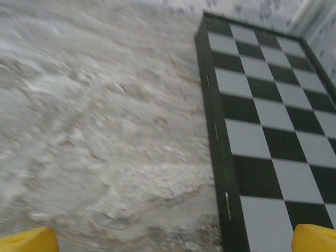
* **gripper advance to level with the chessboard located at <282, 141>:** 145 mm
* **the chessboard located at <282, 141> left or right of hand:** right
